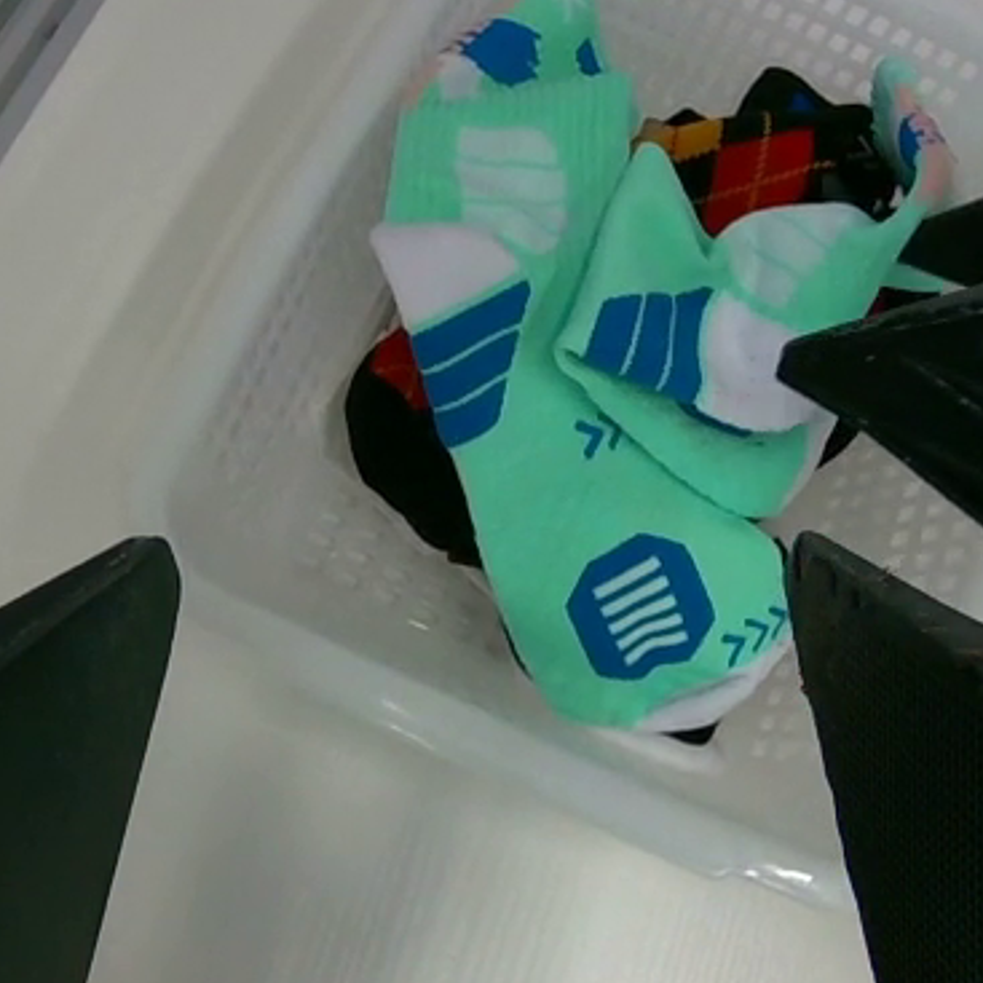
Right now, the black sock seen at (x=397, y=454) is 8 inches from the gripper tips.
